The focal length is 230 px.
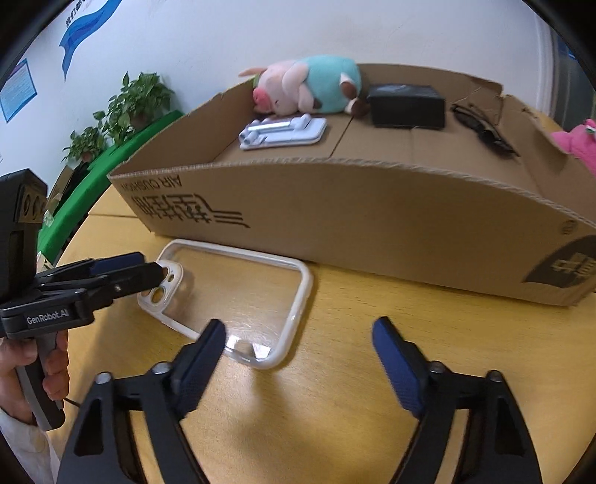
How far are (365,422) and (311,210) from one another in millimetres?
111

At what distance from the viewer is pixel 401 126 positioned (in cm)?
23.7

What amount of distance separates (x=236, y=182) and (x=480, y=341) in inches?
6.40

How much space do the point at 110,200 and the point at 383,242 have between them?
524 millimetres

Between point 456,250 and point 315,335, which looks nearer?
point 456,250

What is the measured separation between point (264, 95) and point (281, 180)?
28.0 cm

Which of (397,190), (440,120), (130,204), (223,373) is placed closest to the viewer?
(397,190)

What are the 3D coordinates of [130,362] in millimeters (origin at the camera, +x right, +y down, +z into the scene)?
(-140, 87, 137)

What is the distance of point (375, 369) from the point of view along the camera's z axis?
0.353 ft

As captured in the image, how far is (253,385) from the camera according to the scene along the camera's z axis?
0.380ft

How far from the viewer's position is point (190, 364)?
7.2cm

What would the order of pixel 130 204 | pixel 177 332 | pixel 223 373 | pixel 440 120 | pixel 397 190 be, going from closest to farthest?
pixel 397 190 → pixel 223 373 → pixel 177 332 → pixel 130 204 → pixel 440 120

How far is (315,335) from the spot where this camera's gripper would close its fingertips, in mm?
12

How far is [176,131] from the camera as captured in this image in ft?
0.706

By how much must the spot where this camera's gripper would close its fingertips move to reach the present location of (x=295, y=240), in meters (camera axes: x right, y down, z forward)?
(-0.002, -0.047, 0.003)

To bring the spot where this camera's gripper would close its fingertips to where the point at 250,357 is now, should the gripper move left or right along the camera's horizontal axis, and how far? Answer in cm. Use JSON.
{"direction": "left", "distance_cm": 2.8}

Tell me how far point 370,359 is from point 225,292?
4.16 inches

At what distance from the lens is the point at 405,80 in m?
0.253

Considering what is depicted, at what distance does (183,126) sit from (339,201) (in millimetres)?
247

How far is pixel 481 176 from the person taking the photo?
16.2 cm

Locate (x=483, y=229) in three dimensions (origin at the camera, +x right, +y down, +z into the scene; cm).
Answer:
(7.7, -1.2, 7.1)

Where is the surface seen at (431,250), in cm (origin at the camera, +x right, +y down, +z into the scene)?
(6.4, -0.4, 9.6)

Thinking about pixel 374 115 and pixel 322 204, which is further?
pixel 374 115

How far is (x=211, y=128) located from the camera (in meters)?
0.261

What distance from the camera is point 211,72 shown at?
70.3 centimetres

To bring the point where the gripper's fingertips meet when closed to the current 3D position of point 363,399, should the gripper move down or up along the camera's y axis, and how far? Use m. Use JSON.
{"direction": "down", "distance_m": 0.037}
